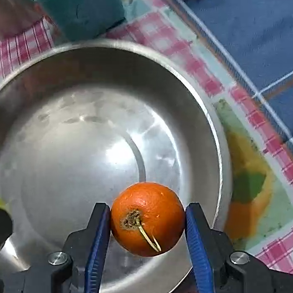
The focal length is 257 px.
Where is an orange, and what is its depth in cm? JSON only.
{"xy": [148, 219], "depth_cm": 10.7}
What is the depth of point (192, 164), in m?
0.186
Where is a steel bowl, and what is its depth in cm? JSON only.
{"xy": [79, 66], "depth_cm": 22.1}
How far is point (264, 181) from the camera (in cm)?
17.9
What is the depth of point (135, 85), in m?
0.214
